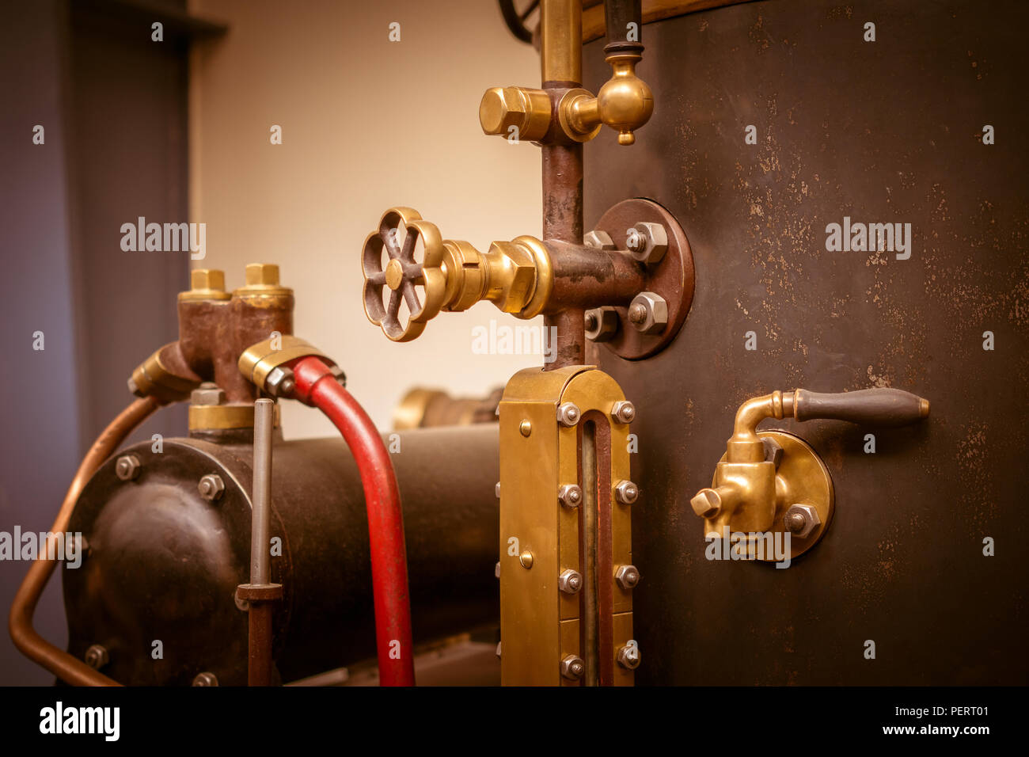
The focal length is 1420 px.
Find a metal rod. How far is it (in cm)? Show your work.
Pixel: (263, 493)
Edge pixels: (258, 584), (264, 399)
Apparent span = √((264 - 258)² + (584 - 399)²) = 185 px
Physical span ≈ 10.5 cm
Distance from the camera = focal length · physical span / apparent span = 1420 · 10.5 / 185 = 80.6 cm
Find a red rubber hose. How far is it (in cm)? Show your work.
Pixel: (380, 515)
Edge pixels: (318, 357), (414, 682)
Apparent span = √((414 - 318)² + (682 - 357)²) = 339 px
Physical span ≈ 20.0 cm
Distance from the camera = focal length · physical span / apparent span = 1420 · 20.0 / 339 = 83.8 cm
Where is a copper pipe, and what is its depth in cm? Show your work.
Pixel: (47, 565)
Edge pixels: (38, 662), (134, 401)
Apparent span = √((134 - 38)² + (662 - 401)²) = 278 px
Physical span ≈ 18.6 cm
Distance from the camera = focal length · physical span / apparent span = 1420 · 18.6 / 278 = 95.0 cm
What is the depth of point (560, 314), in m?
0.808
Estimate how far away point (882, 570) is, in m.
0.762
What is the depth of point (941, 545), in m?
0.752
